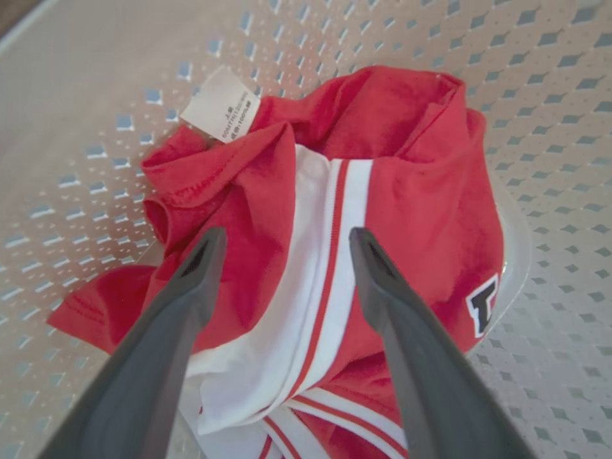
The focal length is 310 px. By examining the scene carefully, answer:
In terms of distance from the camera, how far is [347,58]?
14.4 centimetres

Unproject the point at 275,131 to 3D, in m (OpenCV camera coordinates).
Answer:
(-0.014, -0.043, 0.133)

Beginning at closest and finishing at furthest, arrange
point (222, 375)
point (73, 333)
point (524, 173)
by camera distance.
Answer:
point (73, 333) → point (222, 375) → point (524, 173)

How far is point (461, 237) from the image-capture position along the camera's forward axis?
0.510 ft

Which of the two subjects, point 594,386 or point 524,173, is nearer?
point 594,386

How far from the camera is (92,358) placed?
147 mm

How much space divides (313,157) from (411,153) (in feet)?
0.139

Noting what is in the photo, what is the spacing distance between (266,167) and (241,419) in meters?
0.122

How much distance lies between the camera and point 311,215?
0.465 feet

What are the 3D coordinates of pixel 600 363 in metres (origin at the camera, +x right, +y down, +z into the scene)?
(0.140, 0.064, 0.154)

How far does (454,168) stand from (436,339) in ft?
0.315

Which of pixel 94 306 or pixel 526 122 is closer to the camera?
pixel 94 306

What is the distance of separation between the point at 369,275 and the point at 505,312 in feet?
0.538

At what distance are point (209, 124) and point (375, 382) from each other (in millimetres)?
141

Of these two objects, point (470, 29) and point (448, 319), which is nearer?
point (470, 29)

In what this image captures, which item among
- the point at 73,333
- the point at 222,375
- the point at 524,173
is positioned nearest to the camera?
the point at 73,333

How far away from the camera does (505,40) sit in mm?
132

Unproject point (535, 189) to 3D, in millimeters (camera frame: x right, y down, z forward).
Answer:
(126, -22, 178)

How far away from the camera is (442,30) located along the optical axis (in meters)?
0.136

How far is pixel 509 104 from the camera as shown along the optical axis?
6.09 inches

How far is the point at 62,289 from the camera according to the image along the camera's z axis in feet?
0.376

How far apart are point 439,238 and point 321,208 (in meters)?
0.056

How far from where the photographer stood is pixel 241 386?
0.478 feet
